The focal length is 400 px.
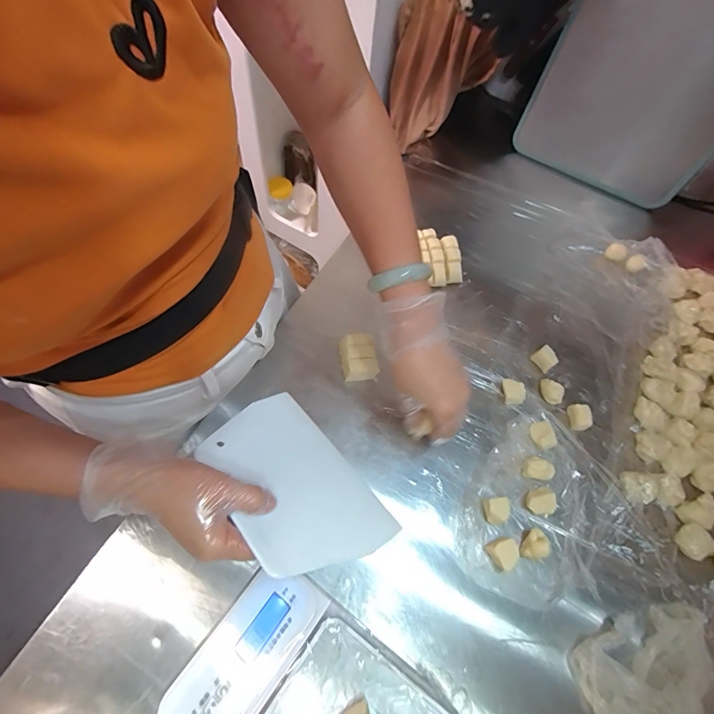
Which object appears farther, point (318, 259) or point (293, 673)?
point (318, 259)

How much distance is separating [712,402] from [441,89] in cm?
65.5

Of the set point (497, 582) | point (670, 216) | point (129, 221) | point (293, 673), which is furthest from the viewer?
point (670, 216)

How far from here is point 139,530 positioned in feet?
1.37

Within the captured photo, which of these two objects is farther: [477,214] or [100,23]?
[477,214]

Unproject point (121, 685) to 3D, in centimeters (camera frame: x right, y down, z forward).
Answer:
(-20.9, 29.1, 35.8)

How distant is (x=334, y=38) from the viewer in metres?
0.28

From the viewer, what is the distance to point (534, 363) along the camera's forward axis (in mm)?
551

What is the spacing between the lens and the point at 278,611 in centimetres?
37.2

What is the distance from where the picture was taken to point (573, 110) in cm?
70.6

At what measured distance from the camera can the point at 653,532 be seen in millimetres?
429

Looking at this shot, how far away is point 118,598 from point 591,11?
980mm

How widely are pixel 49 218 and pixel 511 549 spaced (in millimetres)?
466

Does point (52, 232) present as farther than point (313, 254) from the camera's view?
No

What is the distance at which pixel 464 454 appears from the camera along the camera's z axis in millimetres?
487

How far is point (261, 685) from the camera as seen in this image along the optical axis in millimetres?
341

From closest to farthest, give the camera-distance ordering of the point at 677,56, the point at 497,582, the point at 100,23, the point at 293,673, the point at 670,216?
1. the point at 100,23
2. the point at 293,673
3. the point at 497,582
4. the point at 677,56
5. the point at 670,216

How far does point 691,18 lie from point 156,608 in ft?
3.21

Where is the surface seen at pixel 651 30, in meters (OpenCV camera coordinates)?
(0.422, -0.468, 0.579)

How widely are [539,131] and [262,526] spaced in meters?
0.81

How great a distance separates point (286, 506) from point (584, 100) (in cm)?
80.1

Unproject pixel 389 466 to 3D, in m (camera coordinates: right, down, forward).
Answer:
(0.038, 0.127, 0.470)

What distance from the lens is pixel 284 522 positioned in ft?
1.11
